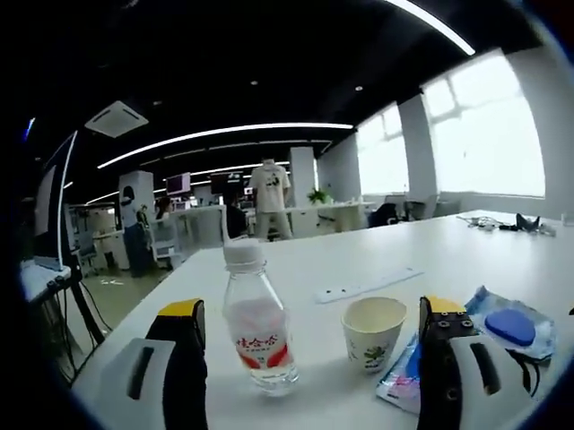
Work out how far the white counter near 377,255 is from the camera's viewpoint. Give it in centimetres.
58 cm.
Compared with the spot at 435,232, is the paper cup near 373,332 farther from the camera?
no
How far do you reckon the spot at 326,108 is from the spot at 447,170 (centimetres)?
I get 275 cm.
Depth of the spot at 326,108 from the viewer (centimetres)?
I'd estimate 358 cm.
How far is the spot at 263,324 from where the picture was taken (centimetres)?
It's roughly 13 cm from the lens.
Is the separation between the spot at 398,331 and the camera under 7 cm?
no
